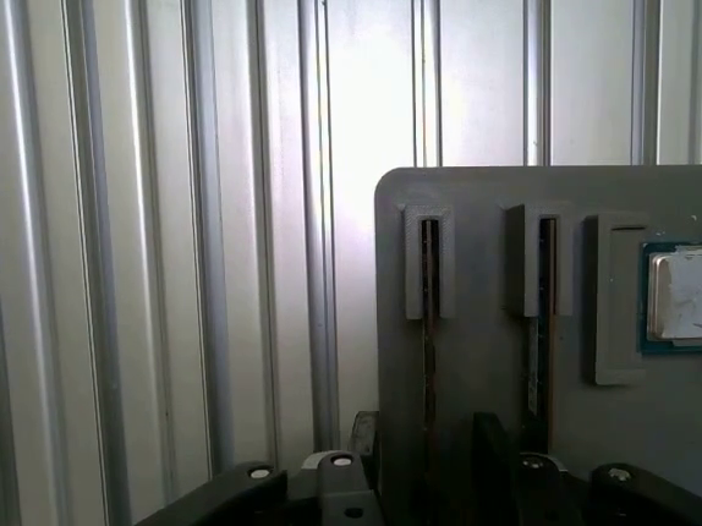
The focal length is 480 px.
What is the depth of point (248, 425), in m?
0.177
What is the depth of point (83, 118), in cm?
16.6
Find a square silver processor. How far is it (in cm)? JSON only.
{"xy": [694, 296], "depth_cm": 15.8}
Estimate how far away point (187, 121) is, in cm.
16.6
